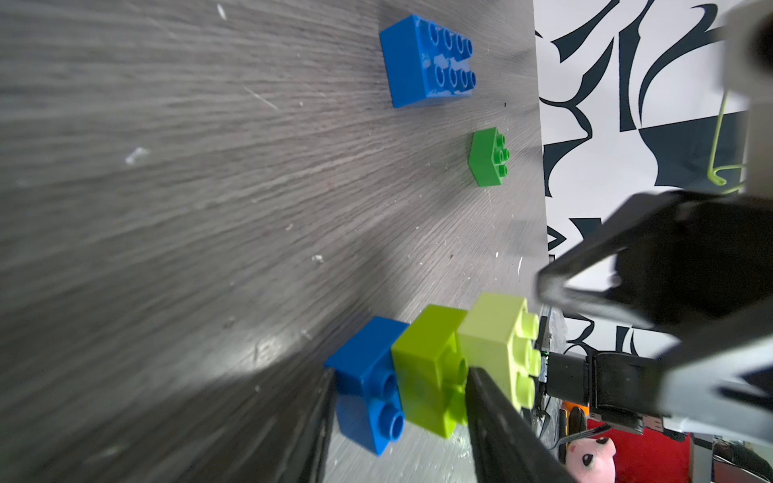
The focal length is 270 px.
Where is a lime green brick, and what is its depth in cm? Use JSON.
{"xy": [430, 364], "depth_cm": 8.1}
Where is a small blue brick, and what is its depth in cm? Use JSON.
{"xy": [368, 408], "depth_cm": 7.9}
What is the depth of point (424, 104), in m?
0.14
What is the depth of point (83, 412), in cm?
4.6
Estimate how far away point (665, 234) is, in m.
0.13
